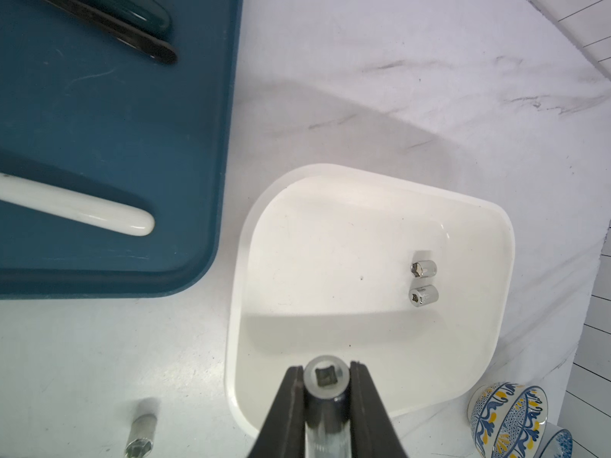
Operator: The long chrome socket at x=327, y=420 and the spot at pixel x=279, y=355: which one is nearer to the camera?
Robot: long chrome socket at x=327, y=420
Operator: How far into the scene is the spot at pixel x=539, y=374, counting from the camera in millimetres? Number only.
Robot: 417
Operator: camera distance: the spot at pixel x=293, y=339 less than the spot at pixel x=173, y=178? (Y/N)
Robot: N
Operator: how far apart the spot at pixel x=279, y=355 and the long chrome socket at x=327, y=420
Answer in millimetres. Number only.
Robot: 154
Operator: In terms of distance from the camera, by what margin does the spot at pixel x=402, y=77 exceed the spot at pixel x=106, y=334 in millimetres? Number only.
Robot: 54
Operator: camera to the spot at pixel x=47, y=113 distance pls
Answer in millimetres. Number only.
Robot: 146
